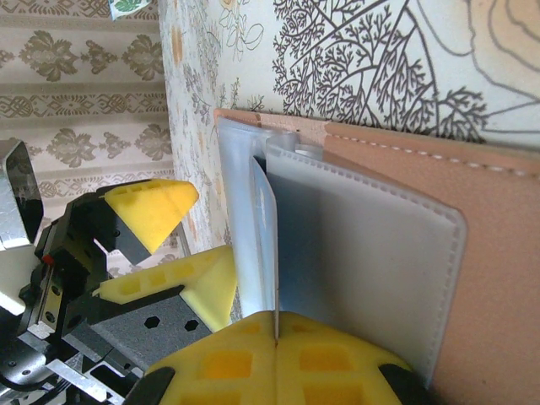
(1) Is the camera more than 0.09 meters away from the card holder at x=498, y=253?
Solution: nope
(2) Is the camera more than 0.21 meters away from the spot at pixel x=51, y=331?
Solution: nope
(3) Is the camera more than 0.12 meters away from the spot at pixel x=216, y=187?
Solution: yep
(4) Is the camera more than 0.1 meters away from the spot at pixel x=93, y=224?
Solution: yep
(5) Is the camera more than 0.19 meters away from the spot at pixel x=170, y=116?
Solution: yep
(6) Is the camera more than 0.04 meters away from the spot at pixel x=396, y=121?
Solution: yep
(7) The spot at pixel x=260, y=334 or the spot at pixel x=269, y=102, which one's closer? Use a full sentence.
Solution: In the depth comparison of the spot at pixel x=269, y=102 and the spot at pixel x=260, y=334, the closer one is the spot at pixel x=260, y=334.
